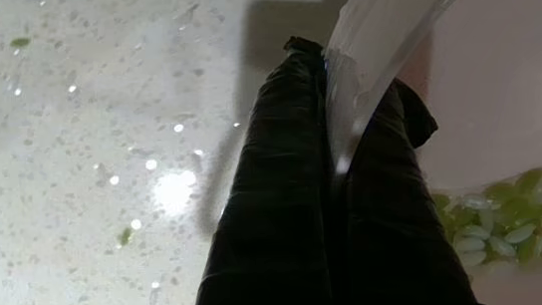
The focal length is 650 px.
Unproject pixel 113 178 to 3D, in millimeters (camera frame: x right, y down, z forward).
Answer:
(-77, 13, 315)

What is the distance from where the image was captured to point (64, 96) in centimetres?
31.0

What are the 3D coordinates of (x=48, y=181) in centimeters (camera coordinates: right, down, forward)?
(-10.8, 1.4, 31.3)

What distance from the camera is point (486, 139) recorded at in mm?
171

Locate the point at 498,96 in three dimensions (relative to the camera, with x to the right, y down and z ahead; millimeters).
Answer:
(58, -15, 166)

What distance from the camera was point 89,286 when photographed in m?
0.319

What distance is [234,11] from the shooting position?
31.2 centimetres

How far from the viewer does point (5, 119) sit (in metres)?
0.309

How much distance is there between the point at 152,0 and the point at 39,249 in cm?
13.3

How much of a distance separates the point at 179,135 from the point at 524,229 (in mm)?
183

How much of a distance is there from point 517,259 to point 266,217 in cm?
10.7

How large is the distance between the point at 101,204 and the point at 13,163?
1.83 inches

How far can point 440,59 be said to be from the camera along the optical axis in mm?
160

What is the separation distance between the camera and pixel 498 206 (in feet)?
0.570

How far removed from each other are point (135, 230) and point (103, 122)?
5.5cm

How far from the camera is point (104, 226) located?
31.7cm

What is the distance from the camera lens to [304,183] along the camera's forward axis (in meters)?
0.098
